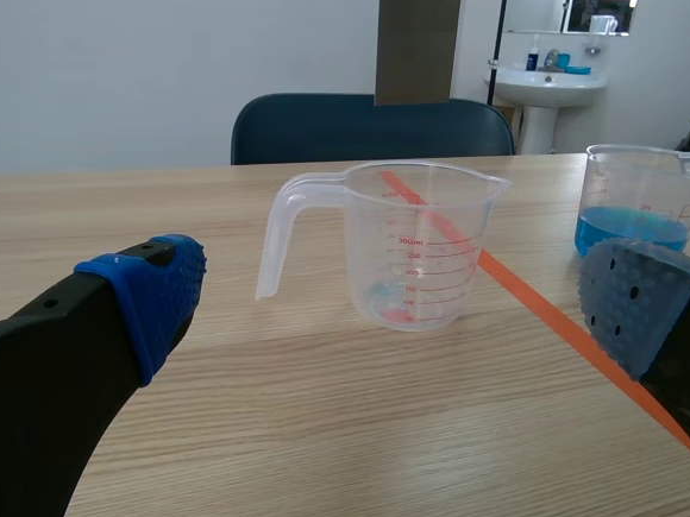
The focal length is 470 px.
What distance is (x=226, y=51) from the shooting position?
1.29 meters

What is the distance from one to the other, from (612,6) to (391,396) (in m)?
2.64

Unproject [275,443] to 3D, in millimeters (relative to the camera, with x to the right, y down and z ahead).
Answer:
(-31, 83, 208)

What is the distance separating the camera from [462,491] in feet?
0.62

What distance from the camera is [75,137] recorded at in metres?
1.16

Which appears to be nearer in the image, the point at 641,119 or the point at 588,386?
the point at 588,386

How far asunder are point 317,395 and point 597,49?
8.199 ft

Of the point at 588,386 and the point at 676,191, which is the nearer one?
the point at 588,386

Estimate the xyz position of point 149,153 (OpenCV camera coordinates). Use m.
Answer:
(-0.526, -0.282, 1.259)

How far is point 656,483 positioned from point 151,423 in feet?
0.73

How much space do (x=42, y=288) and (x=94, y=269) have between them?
0.29 m

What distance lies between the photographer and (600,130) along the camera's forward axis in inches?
90.22

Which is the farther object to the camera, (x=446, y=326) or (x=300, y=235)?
(x=300, y=235)

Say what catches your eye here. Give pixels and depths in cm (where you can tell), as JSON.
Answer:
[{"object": "beaker", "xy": [421, 248]}, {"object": "dark blue chair", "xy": [367, 126], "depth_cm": 74.2}, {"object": "plate", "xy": [419, 35]}]

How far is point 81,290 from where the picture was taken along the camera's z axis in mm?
77

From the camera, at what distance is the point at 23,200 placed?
479mm

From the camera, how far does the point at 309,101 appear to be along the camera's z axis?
0.73m

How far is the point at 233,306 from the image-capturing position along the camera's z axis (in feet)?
1.02
